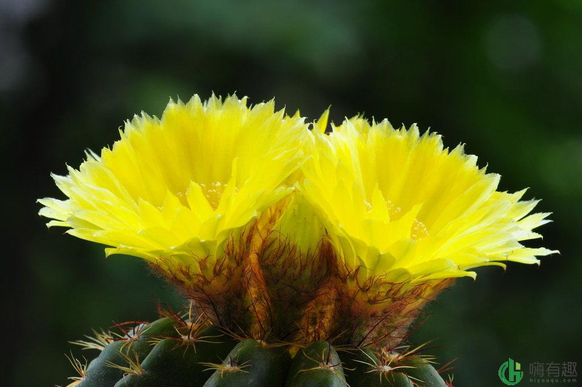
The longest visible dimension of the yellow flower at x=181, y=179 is 50 millimeters.
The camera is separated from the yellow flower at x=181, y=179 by 209 millimeters.
